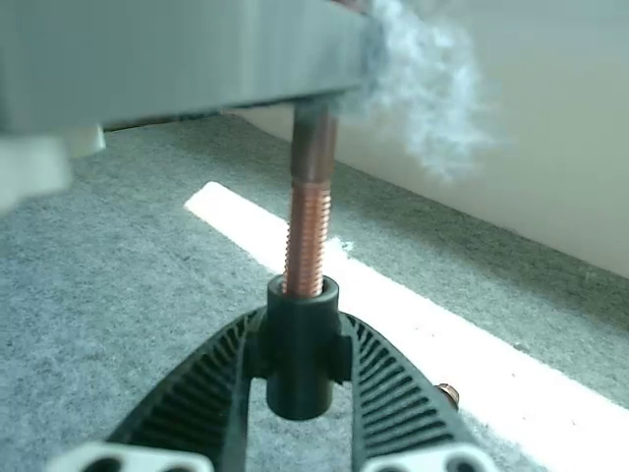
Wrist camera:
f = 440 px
### Estimate the camera's range to the black sleeve at (301,379). Report lengths in centimeters. Use a full sentence.
In camera coordinates, the black sleeve at (301,379) has a depth of 11.7 cm.

### Which is closer to where the photo was taken from, the spot at pixel (301,236) or the spot at pixel (163,434)? Use a full sentence.
Of the spot at pixel (301,236) and the spot at pixel (163,434), nearest the camera position is the spot at pixel (163,434).

### From where the camera sits, does the spot at pixel (437,179) lie nearer than the spot at pixel (390,260)? Answer yes or no.
no

